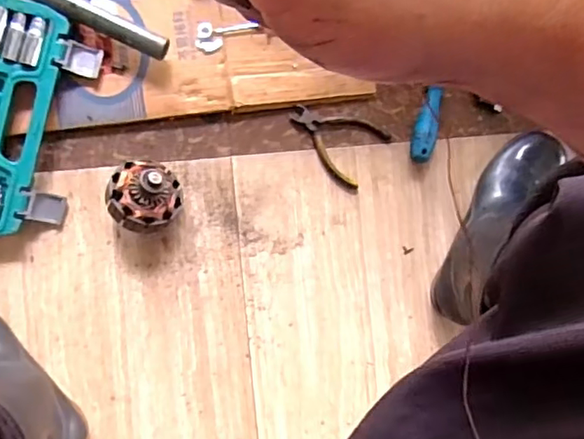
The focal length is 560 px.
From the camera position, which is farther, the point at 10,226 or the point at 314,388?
the point at 314,388

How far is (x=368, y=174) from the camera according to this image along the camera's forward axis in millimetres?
677

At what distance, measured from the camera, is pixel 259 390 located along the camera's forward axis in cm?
65.7

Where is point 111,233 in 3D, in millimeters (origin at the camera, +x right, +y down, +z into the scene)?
(-207, 16, 646)

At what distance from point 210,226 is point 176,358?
156 mm

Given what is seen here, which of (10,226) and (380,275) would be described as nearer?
(10,226)

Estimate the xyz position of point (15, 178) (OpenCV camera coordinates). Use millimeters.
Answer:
(-298, -44, 605)

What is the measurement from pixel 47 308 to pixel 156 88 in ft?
0.91

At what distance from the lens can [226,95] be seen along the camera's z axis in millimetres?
644

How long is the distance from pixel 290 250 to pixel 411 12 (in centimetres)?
55.2

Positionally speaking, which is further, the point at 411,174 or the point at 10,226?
the point at 411,174

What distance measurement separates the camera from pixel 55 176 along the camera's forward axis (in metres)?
0.65

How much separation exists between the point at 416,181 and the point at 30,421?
1.594 ft

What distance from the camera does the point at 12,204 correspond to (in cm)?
60.6

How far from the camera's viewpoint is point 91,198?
0.64 m

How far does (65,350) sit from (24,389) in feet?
0.30

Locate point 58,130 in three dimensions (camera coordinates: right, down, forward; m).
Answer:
(-0.264, -0.101, 0.637)

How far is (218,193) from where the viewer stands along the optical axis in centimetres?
66.0

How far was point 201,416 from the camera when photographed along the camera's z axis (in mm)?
650

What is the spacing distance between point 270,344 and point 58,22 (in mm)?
428

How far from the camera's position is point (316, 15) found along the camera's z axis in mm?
127
